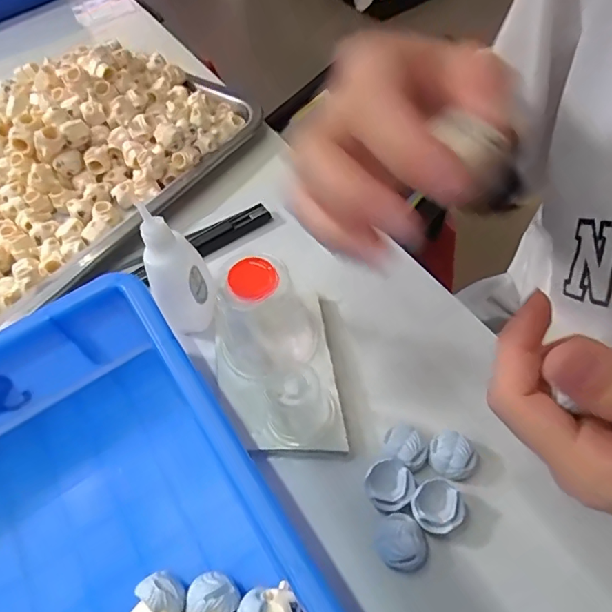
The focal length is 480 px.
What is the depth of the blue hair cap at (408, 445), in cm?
25.5
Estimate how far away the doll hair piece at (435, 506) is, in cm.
23.5
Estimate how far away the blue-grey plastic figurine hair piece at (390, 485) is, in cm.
24.4
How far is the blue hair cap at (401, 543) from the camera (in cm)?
22.9
